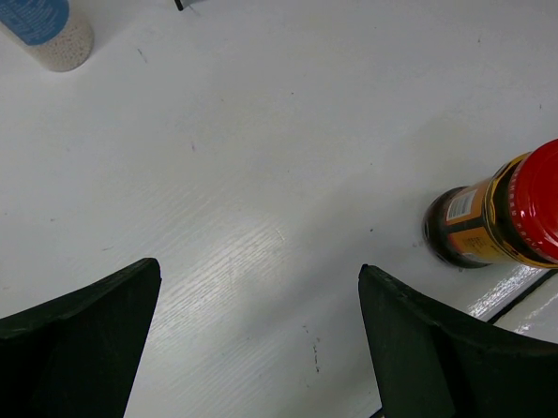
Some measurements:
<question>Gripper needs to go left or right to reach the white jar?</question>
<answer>Left</answer>
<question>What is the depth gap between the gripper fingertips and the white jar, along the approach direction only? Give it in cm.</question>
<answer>About 22.6 cm</answer>
